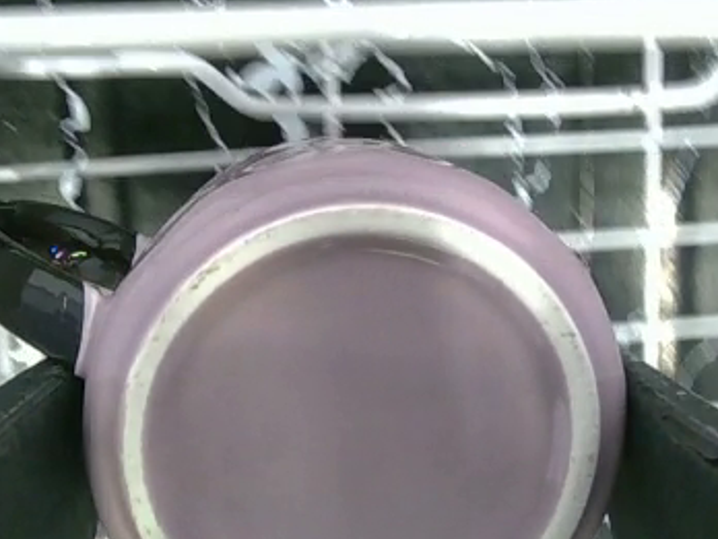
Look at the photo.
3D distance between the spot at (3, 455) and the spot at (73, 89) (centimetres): 16
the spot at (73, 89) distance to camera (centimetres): 23
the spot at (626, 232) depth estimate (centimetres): 26
